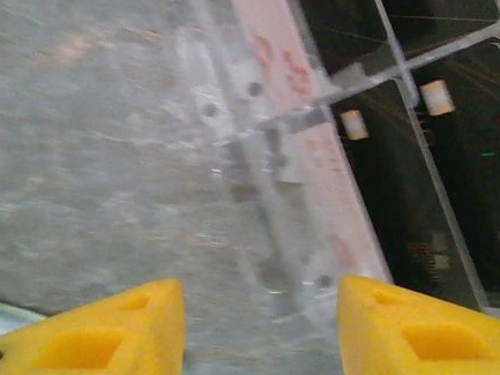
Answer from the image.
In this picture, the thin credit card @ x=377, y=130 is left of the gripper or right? right
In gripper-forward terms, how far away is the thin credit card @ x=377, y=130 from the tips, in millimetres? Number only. 77
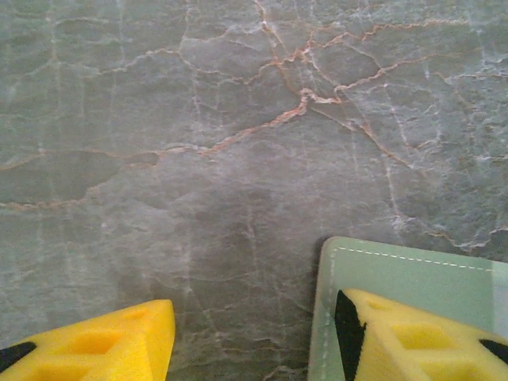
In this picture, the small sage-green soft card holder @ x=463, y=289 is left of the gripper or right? right
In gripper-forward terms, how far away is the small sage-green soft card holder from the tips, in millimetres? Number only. 12
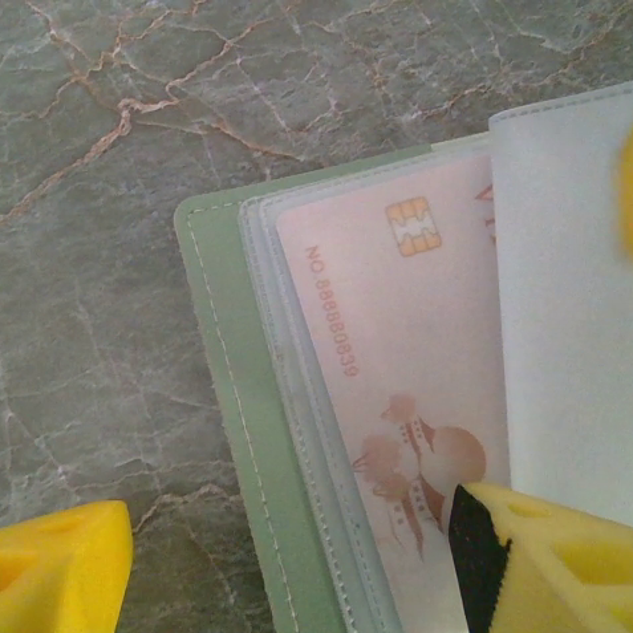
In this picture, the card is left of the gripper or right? right
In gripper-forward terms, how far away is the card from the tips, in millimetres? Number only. 32
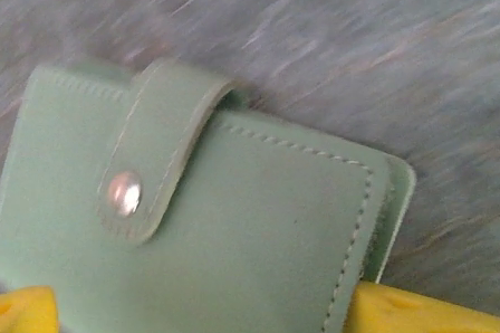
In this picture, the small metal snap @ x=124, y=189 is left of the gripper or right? left
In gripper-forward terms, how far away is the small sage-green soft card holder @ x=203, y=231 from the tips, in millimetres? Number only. 11
